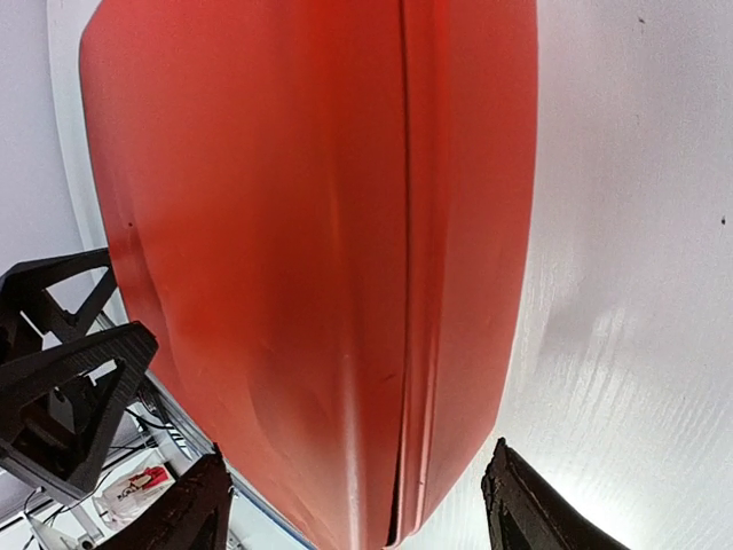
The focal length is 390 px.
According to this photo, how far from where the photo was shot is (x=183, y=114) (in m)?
0.084

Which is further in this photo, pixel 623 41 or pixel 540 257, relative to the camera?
pixel 540 257

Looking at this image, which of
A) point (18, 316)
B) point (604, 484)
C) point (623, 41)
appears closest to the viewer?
point (623, 41)

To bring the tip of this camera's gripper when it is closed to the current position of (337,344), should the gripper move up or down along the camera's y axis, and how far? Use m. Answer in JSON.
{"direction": "up", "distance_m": 0.039}

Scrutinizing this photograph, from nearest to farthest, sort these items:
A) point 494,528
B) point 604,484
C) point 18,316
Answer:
point 494,528
point 604,484
point 18,316

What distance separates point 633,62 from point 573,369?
89mm

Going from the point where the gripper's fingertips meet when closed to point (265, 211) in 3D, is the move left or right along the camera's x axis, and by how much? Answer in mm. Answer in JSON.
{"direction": "left", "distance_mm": 17}

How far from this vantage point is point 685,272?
76 millimetres

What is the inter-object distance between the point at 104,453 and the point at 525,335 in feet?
0.550

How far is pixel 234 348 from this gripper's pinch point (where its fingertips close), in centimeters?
4.8

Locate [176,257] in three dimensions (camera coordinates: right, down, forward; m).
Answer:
(-0.055, -0.006, 0.112)

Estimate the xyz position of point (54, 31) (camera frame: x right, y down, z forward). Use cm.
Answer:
(-46.0, -36.9, 39.0)

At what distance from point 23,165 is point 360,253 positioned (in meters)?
0.724

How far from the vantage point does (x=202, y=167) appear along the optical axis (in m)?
0.085

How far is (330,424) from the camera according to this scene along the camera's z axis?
8.5 cm

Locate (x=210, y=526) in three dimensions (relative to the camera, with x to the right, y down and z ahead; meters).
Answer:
(-0.037, 0.062, 0.080)

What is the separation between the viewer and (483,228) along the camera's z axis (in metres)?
0.083

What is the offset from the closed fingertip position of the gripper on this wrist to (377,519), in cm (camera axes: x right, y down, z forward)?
(0.6, 1.6, 0.2)

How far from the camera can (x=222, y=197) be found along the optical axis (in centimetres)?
8.3

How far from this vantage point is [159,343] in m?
0.159

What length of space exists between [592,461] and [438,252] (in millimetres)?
104

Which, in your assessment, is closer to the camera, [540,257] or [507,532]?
[507,532]

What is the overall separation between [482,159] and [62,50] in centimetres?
60.0

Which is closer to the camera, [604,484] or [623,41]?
[623,41]

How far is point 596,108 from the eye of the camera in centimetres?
7.8

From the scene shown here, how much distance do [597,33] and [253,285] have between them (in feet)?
0.333

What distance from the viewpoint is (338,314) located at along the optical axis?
0.230 feet
